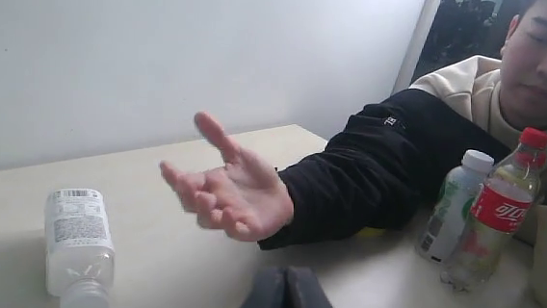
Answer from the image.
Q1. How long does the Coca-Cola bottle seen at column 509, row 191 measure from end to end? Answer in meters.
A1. Roughly 0.245 meters at its longest.

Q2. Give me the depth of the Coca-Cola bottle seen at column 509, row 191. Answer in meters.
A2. Approximately 0.602 meters.

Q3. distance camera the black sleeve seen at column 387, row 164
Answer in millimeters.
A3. 700 millimeters or so.

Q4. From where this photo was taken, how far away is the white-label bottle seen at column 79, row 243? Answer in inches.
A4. It's roughly 18.2 inches from the lens.

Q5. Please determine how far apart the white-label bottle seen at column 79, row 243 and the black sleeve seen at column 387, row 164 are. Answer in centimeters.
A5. I get 43.2 centimeters.

